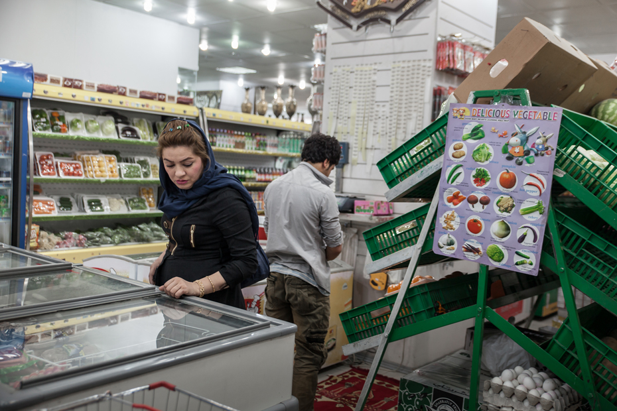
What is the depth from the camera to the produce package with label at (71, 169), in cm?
504.3
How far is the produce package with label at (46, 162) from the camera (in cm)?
489.5
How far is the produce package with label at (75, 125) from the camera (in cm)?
510.9
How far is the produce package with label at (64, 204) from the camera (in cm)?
517.2
